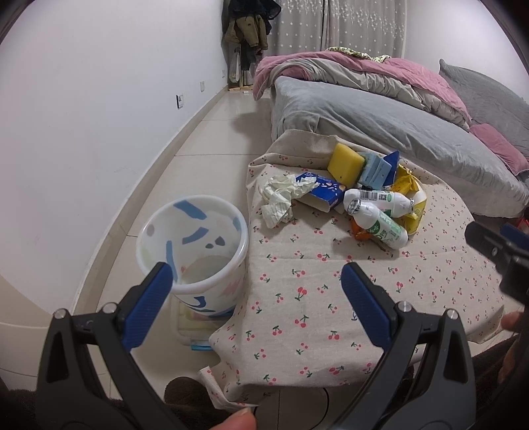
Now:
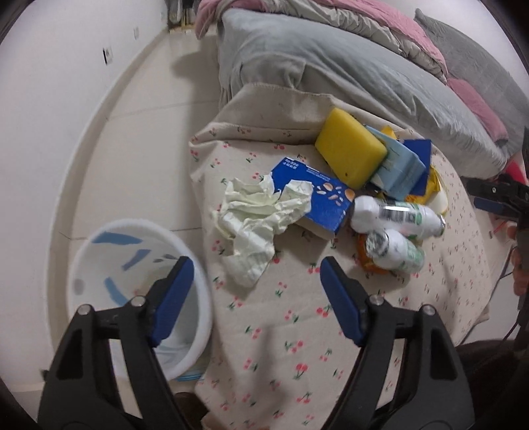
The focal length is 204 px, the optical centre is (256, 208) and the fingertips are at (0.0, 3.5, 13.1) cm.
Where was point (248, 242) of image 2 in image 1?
[277, 198]
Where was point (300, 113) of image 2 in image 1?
[317, 147]
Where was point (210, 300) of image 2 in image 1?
[248, 237]
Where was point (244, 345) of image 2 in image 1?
[264, 264]
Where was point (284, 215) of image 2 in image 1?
[297, 186]
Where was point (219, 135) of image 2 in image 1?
[267, 160]
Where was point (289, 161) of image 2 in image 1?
[307, 173]
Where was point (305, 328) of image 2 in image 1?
[308, 264]
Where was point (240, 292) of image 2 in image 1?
[268, 234]
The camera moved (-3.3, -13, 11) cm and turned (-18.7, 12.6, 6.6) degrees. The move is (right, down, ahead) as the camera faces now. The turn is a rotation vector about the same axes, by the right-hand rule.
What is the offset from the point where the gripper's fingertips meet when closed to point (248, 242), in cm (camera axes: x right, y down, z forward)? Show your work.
In image 1: (277, 198)
Lens distortion: small
Corrected for the turn = (277, 198) rotated by (18.7, -12.6, -6.6) degrees = (226, 127)
Shift in y = 127 − 242 = -115 px
Pixels from centre = 127 − 208 = -81 px
Depth = (focal length × move down − pixels from centre × move ahead) / shift = (204 × (-13) − (-81) × 11) / (-115) = (-2652 − (-891)) / (-115) = -1761 / (-115) = 15.3 cm
Right of the camera = (x − centre x) × depth / focal length = (248 − 256) × 15.3 / 204 = -0.6 cm
Down from the camera = (y − centre y) × depth / focal length = (242 − 208) × 15.3 / 204 = 2.6 cm
Offset = (right, down, depth) − fingertips = (-0.6, 2.6, 15.3) − (0.0, 3.5, 13.1) = (-0.6, -0.9, 2.2) cm
Would the fingertips close on that exact spot? no
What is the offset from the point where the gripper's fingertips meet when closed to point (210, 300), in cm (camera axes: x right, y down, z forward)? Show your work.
In image 1: (248, 237)
Lens distortion: small
Corrected for the turn = (248, 237) rotated by (18.7, -12.6, -6.6) degrees = (201, 173)
Shift in y = 173 − 300 = -127 px
Pixels from centre = 173 − 208 = -35 px
Depth = (focal length × move down − pixels from centre × move ahead) / shift = (204 × (-13) − (-35) × 11) / (-127) = (-2652 − (-385)) / (-127) = -2267 / (-127) = 17.9 cm
Right of the camera ≈ -4.4 cm
Down from the camera ≈ 8.9 cm
Offset = (right, down, depth) − fingertips = (-4.4, 8.9, 17.9) − (0.0, 3.5, 13.1) = (-4.4, 5.4, 4.8) cm
Would the fingertips close on that exact spot? no
